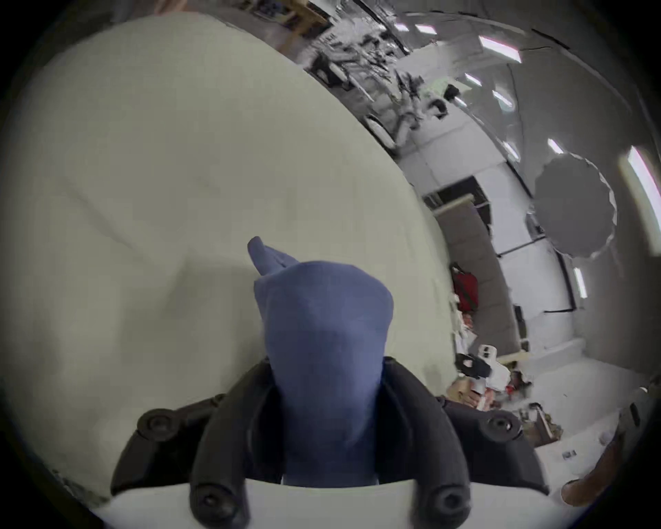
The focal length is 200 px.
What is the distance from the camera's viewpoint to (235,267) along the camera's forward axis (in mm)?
166

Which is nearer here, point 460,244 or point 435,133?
point 460,244

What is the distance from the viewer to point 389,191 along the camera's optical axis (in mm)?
637

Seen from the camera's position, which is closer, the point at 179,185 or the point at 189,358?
the point at 189,358

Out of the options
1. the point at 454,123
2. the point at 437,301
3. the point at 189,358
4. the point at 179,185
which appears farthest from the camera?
the point at 454,123

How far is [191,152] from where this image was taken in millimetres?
156

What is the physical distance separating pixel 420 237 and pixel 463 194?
432.8cm

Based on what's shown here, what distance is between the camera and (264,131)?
0.839 ft

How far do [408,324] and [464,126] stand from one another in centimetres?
380.7

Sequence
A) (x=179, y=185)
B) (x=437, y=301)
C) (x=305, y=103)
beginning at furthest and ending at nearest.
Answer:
(x=437, y=301) → (x=305, y=103) → (x=179, y=185)

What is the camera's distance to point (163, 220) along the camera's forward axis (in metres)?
0.124

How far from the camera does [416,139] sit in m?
2.984

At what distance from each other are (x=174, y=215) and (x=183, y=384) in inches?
5.44

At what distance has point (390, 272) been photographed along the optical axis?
40.4 centimetres

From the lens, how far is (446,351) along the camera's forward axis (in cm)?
60.5

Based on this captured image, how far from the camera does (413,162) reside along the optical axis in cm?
294.9

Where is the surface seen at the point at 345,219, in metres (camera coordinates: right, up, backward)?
(0.026, 0.081, -0.338)

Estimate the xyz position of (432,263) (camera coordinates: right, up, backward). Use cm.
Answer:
(44.6, 0.7, -78.3)

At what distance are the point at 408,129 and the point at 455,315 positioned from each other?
2.360 m

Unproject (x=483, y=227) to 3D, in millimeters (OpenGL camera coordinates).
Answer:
(1072, 262, -1094)

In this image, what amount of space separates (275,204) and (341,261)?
0.123m

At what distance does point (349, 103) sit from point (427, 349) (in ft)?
11.939

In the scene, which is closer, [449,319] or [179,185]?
[179,185]
